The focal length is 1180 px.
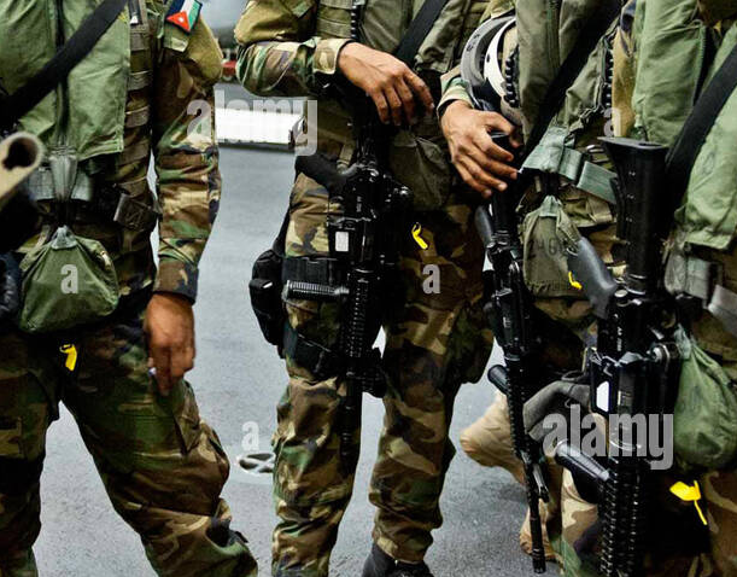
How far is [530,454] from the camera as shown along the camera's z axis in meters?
2.65

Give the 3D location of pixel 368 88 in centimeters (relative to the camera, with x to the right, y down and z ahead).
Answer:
(0, -46, 268)

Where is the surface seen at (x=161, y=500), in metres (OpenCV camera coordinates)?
(-0.42, 0.42, 2.38)

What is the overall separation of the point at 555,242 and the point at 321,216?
646mm

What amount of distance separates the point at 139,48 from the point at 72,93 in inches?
7.1

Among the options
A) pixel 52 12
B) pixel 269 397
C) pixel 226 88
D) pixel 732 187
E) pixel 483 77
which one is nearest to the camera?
pixel 732 187

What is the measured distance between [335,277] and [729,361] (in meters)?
1.14

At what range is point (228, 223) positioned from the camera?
20.8ft

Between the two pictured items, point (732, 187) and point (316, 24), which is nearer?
point (732, 187)

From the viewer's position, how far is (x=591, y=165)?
2410 mm

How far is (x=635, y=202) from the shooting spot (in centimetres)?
191

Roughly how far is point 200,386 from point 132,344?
1.98 metres

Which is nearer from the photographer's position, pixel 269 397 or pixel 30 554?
pixel 30 554

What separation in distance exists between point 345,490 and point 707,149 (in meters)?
1.38

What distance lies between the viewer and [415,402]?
2.90m

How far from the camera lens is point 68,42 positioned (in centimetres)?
222

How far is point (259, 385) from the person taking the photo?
171 inches

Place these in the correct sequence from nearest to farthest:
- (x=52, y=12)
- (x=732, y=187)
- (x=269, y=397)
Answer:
(x=732, y=187)
(x=52, y=12)
(x=269, y=397)

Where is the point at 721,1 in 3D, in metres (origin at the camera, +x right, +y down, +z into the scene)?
(0.55, -0.45, 1.88)

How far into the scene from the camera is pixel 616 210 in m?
2.08

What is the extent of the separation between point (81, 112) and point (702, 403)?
4.01 ft

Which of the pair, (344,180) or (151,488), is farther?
(344,180)

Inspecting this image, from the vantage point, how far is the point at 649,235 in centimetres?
192
